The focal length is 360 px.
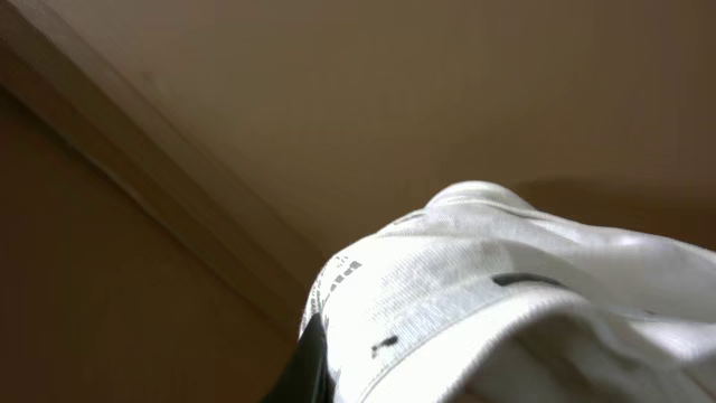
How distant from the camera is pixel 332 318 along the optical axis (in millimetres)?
82

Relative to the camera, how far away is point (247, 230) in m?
0.391

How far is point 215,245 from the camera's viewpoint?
400 mm

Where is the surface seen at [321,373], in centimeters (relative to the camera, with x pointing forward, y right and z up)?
(6.4, -0.7, -3.0)

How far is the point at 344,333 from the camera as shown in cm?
7.7

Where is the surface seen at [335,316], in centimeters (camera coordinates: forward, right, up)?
(8.2, -0.5, -2.6)

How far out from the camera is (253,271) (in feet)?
1.330

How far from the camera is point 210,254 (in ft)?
1.324

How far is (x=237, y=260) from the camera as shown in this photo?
402 millimetres

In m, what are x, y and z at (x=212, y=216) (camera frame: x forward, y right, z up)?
(0.392, -0.159, -0.016)

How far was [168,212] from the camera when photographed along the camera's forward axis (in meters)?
0.391

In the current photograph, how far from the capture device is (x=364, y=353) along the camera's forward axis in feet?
0.234

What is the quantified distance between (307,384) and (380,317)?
0.025 m
